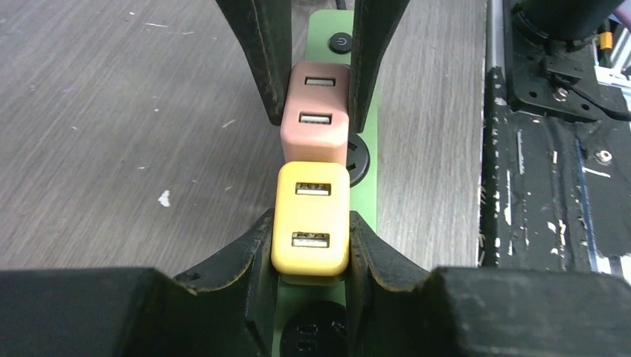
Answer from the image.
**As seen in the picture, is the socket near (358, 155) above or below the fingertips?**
above

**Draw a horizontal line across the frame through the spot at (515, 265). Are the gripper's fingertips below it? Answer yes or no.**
no

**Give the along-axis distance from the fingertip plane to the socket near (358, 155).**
roughly 0.035 metres

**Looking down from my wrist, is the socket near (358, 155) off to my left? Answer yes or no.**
no

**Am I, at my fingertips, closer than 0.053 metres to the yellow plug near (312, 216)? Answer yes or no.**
yes

